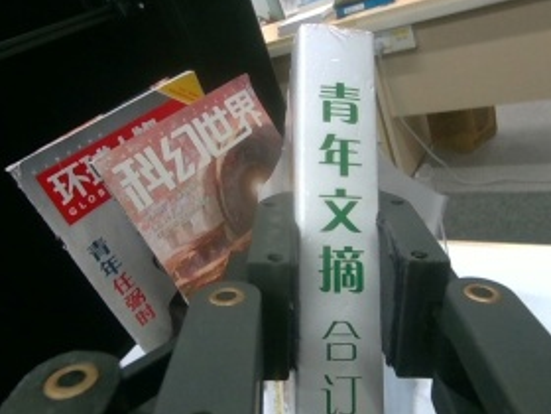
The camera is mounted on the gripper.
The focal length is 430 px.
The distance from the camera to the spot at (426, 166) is 1.954 m.
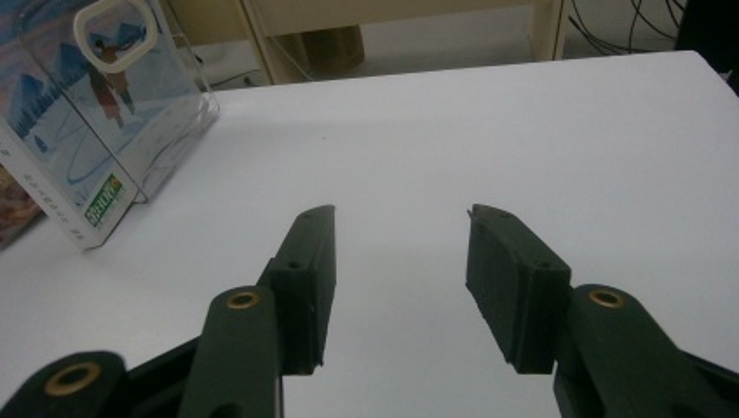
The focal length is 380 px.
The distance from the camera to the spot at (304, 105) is 0.385 m.
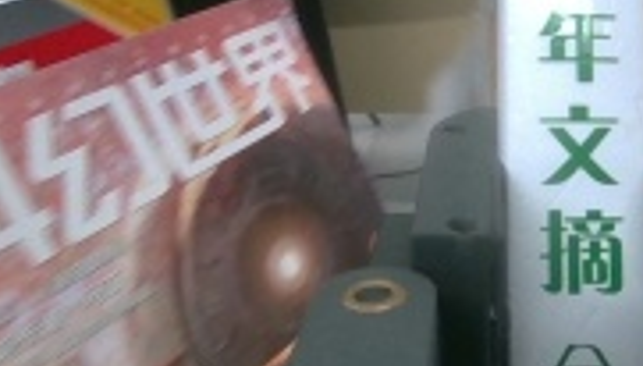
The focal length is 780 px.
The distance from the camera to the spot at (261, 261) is 0.307 m.
